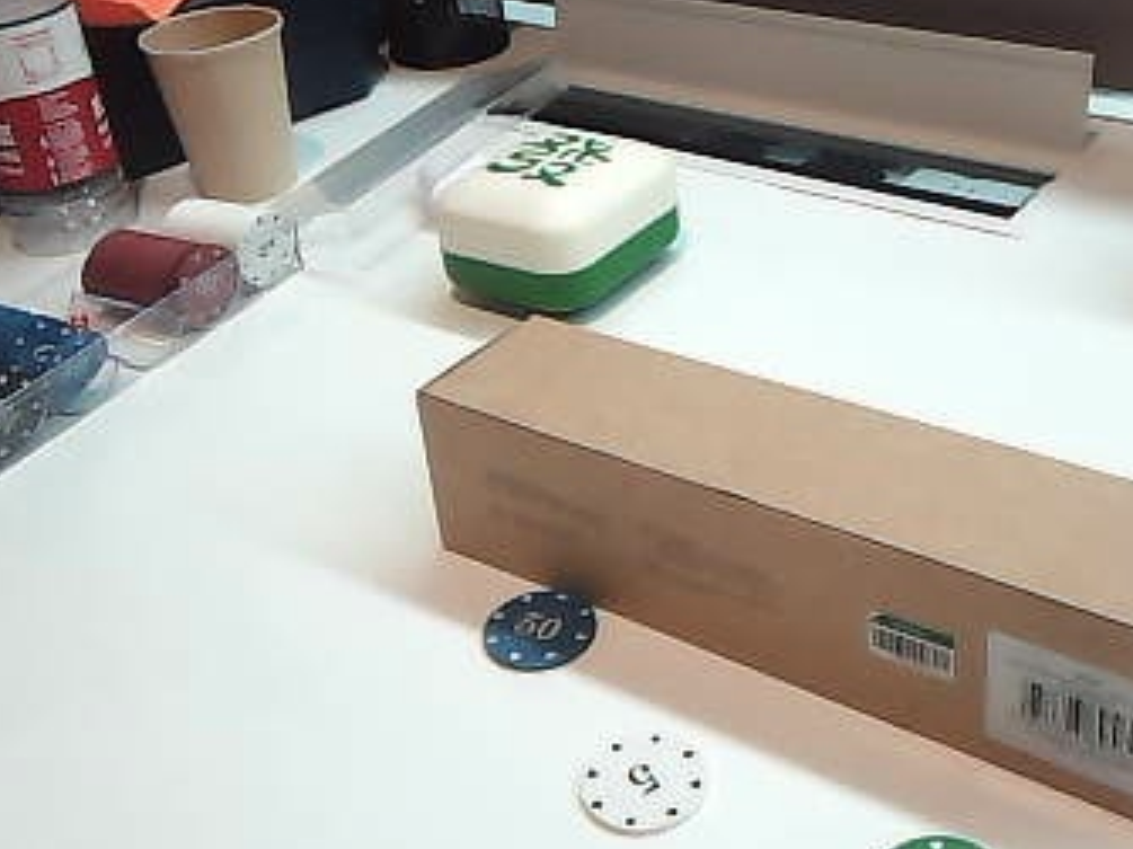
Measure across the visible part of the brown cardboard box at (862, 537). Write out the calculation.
Physical size ≈ 8.9 cm
Edges: (819, 692), (896, 419)
Size in the image = √((896 - 819)² + (692 - 419)²) = 284 px
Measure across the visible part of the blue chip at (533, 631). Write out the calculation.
Physical size ≈ 3.8 cm
Edges: (485, 648), (594, 612)
Size in the image = √((594 - 485)² + (648 - 612)²) = 115 px
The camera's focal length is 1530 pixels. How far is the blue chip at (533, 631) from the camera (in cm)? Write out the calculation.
Distance = focal length × physical size / size in the image = 1530 × 3.8 / 115 = 50.6 cm
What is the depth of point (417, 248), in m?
0.79
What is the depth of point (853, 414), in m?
0.50
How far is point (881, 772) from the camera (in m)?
0.45
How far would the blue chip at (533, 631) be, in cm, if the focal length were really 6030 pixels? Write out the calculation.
Distance = focal length × physical size / size in the image = 6030 × 3.8 / 115 = 199.3 cm
